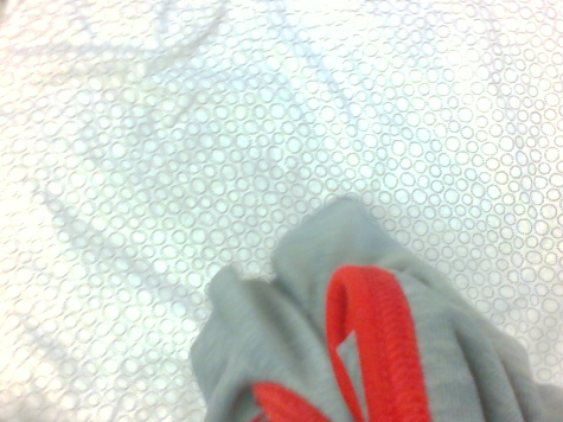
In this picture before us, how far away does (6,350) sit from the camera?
344mm

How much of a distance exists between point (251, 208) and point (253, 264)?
0.094ft

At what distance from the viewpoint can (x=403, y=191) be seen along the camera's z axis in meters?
0.366

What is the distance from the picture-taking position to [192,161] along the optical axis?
1.187ft

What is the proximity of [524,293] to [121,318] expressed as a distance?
199 millimetres

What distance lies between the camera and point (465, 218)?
0.365 m

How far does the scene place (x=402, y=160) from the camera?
36.6 centimetres

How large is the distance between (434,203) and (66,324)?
19.1 cm

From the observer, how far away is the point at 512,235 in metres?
0.365

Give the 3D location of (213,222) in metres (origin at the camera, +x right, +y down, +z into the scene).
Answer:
(-0.034, 0.006, 0.358)

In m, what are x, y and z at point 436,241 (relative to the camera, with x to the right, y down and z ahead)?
(0.078, 0.015, 0.363)

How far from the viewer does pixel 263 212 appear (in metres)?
0.359

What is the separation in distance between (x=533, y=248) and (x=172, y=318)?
18.3cm

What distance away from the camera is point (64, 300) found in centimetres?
34.7
